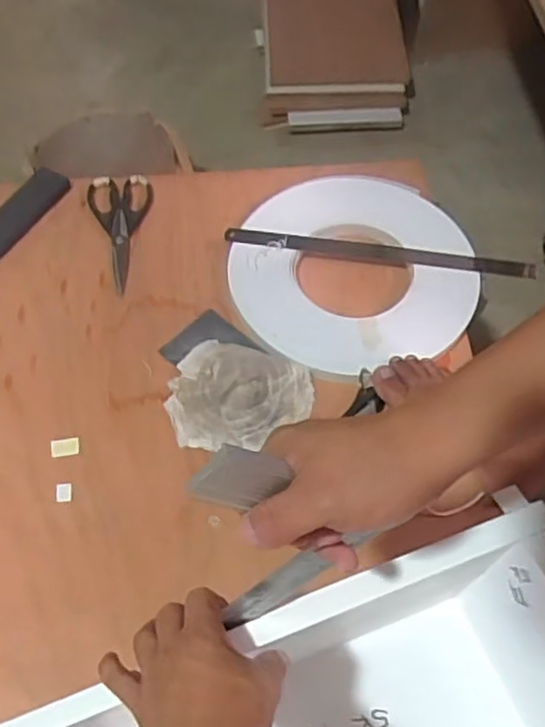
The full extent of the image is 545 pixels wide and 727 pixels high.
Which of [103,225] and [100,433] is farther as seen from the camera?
[103,225]

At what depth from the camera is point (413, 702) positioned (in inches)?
24.91

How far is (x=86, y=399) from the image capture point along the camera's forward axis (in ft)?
2.78

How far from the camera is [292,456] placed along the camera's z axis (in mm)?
347

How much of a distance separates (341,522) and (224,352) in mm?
568

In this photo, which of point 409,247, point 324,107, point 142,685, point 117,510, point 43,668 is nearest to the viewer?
point 142,685

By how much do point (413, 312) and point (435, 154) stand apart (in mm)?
1178

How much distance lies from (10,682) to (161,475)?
0.28m

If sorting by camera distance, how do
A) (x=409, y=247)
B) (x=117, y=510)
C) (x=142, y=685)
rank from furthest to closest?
(x=409, y=247) > (x=117, y=510) > (x=142, y=685)

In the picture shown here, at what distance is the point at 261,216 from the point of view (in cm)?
99.2

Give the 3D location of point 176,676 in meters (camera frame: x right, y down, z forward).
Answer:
(-0.062, 0.205, 0.410)

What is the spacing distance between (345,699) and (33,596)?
1.178 ft

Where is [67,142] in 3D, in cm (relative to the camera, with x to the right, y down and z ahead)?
(-45.8, -48.6, 150.4)

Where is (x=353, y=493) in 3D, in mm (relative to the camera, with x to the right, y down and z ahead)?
(40, 64, 323)

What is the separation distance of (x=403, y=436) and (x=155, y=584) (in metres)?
0.49

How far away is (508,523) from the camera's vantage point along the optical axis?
526mm

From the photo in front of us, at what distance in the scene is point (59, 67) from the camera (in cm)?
191.8

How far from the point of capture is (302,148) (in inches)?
73.54

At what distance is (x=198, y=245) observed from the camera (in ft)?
3.15

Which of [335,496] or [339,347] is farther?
[339,347]

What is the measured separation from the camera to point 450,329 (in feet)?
2.88

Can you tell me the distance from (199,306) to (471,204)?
100.6 cm

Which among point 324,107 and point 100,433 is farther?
point 324,107
